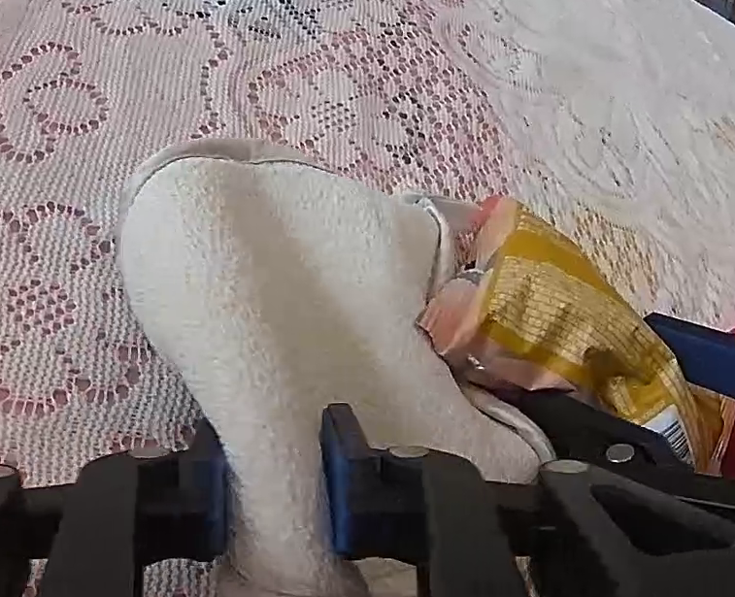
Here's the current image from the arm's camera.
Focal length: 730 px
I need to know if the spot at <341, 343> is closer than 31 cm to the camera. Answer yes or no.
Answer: yes
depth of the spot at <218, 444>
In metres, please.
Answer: Around 0.115 m.
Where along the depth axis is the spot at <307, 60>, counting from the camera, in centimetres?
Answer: It's about 25.6 cm away.
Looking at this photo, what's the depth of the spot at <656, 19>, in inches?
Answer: I'd estimate 17.7 in.
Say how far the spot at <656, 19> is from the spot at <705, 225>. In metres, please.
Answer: About 0.201 m, straight-line.
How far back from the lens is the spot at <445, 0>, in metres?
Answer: Estimated at 0.325 m.
